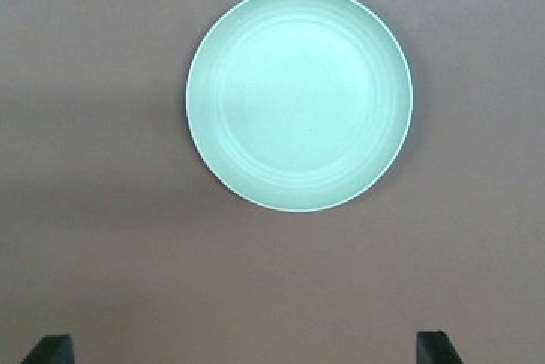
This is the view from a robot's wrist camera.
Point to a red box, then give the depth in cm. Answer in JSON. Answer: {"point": null, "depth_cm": null}
Going 92 cm along the direction the fingers point: short of the green plate seen at (299, 98) still? Answer in JSON. Answer: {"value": false}
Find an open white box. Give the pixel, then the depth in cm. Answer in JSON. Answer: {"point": null, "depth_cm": null}
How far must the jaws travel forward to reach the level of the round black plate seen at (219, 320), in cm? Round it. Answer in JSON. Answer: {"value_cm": null}
